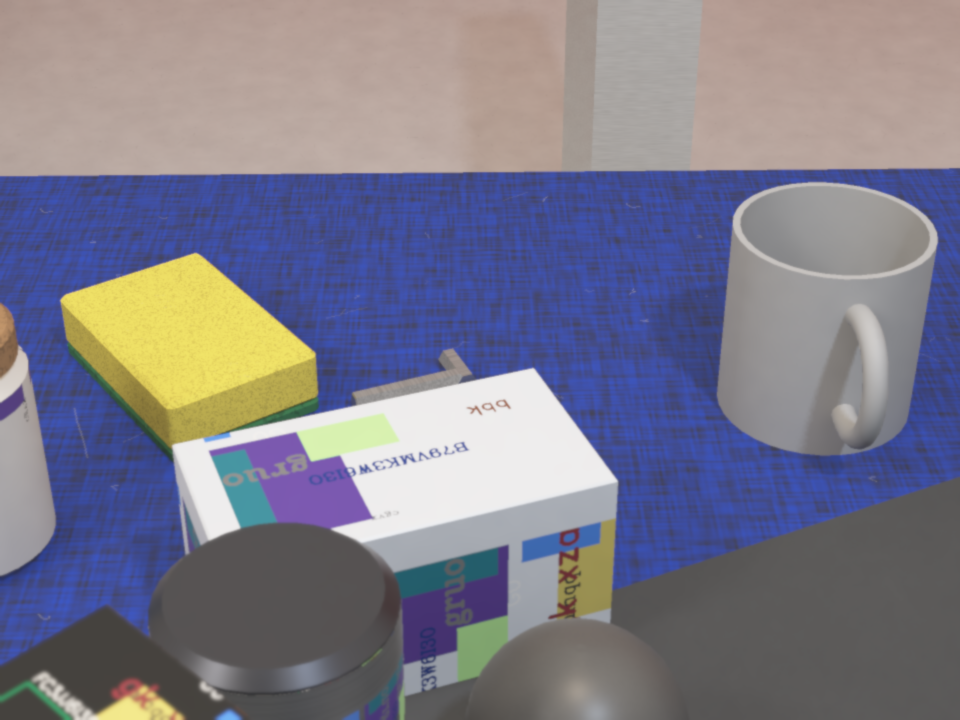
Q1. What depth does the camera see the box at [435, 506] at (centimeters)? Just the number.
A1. 54.6

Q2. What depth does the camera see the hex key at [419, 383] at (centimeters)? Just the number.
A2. 72.8

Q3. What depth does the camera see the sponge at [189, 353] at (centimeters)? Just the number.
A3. 70.7

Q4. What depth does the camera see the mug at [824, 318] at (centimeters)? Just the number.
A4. 66.2

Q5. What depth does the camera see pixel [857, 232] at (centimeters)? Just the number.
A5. 72.4

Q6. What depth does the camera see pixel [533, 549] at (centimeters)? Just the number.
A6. 56.1

